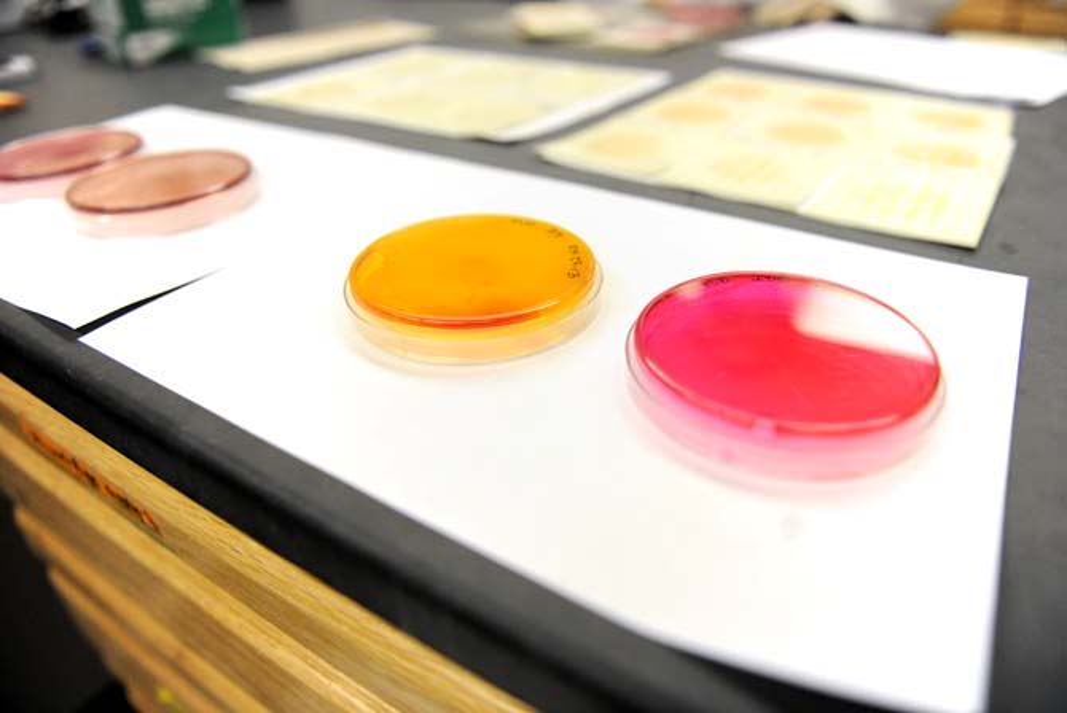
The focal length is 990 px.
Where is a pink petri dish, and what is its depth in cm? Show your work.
Position in the image: (784, 377)
Edge pixels: (628, 349), (940, 403)
Size in pixels = sqrt((940 - 628)**2 + (403 - 349)**2) = 317 px
True size ~ 9.7 cm
Depth = focal length * true size / size in pixels = 990 * 9.7 / 317 = 30.3 cm
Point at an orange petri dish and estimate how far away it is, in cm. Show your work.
Position in the image: (472, 288)
Edge pixels: (344, 295), (599, 282)
Size in pixels = sqrt((599 - 344)**2 + (295 - 282)**2) = 255 px
True size ~ 9.1 cm
Depth = focal length * true size / size in pixels = 990 * 9.1 / 255 = 35.3 cm
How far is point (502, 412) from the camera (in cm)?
31.7
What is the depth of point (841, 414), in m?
0.29
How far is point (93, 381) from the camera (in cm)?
34.5
